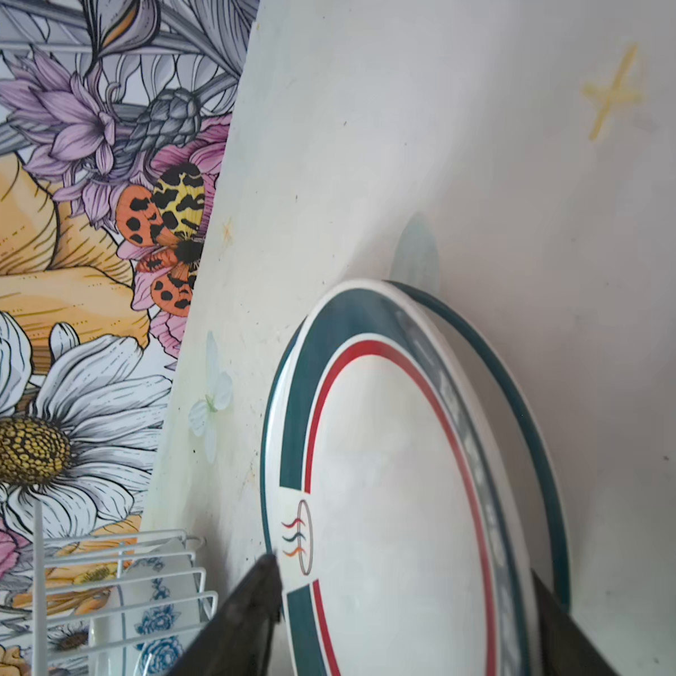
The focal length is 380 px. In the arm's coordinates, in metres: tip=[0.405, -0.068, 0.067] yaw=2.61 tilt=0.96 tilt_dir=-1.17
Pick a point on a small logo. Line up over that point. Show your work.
Small logo: pixel (299, 538)
Going straight down, the gripper lands at: (503, 518)
Gap right in the image ≈ -0.107 m
Gap up in the image ≈ -0.033 m
Image right, in the arm's axes = (cos(yaw), sin(yaw)) = (cos(2.61), sin(2.61)) = (-0.862, 0.507)
Image up, in the arm's axes = (-sin(yaw), cos(yaw)) = (-0.507, -0.862)
Move = gap right × image right + gap up × image up = -0.107 × (-0.862, 0.507) + (-0.033) × (-0.507, -0.862) = (0.109, -0.026) m
Target = tip + move = (0.405, -0.068) + (0.109, -0.026) = (0.514, -0.094) m
Length of the move = √(0.109² + (-0.026)²) = 0.112 m
Lined up before moving (within 0.02 m)? 0.112 ≥ 0.02, so no
